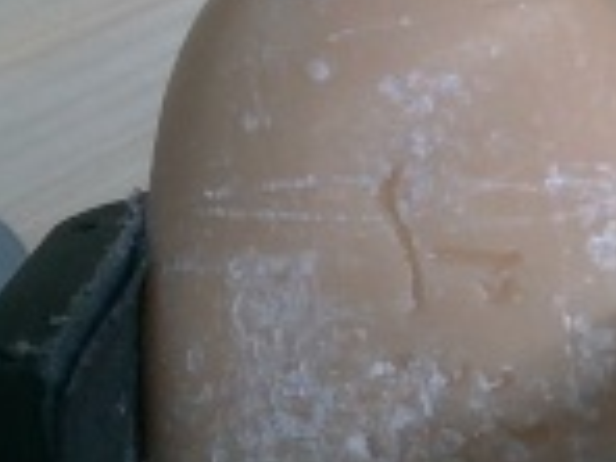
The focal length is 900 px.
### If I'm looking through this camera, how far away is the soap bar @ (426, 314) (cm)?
7.5 cm.

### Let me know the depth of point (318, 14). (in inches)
3.3 in.

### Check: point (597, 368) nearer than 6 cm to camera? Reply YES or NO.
NO.

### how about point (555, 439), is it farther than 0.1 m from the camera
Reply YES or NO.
NO.

